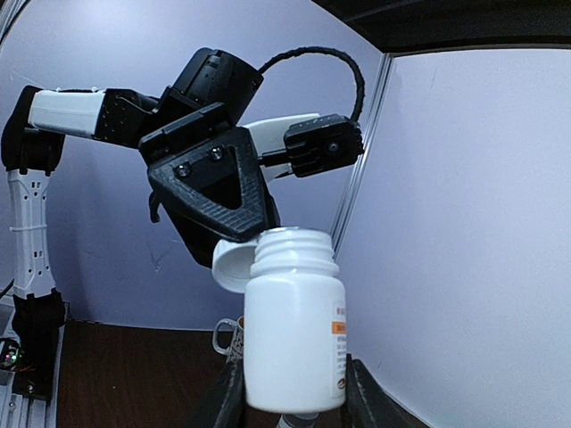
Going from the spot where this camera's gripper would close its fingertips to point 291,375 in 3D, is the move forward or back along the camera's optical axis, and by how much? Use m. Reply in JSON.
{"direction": "back", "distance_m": 0.020}

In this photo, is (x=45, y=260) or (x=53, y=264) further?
(x=53, y=264)

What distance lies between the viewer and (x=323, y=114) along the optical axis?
0.821m

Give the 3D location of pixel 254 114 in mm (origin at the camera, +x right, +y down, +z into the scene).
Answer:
(-86, -237, 711)

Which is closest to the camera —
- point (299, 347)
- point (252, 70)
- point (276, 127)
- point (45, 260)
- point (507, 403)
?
point (299, 347)

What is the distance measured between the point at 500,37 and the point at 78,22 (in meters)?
3.059

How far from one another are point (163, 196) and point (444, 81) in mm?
861

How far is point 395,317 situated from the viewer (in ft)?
2.371

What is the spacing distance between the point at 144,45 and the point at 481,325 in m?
0.950

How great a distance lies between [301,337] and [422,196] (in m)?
0.757

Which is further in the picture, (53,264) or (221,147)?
(53,264)

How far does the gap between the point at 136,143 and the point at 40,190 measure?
23.8 centimetres

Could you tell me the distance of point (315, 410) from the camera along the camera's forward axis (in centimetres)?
7.0

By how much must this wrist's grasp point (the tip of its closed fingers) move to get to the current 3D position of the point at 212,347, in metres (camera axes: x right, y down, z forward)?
(-0.186, 0.269, 0.566)

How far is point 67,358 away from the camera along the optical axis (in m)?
0.413

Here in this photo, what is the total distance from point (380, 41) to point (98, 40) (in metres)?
3.291

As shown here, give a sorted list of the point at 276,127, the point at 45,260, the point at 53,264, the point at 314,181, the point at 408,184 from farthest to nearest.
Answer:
the point at 314,181 > the point at 408,184 > the point at 53,264 > the point at 45,260 > the point at 276,127

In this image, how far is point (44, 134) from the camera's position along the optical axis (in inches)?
12.77

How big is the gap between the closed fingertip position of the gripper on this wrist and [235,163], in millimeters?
113

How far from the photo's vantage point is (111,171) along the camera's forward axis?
0.566 metres

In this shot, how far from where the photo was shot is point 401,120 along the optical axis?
0.850 m

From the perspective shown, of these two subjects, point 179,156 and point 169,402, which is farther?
point 169,402

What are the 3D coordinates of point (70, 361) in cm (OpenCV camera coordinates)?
(-40.8, 27.8, 41.0)

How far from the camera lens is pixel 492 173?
0.593 meters

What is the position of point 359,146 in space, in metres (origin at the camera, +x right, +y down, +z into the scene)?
(0.050, -0.046, 0.209)

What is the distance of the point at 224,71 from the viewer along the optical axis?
9.24 inches

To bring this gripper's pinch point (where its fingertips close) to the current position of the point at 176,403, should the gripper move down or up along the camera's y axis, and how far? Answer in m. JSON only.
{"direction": "down", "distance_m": 0.286}
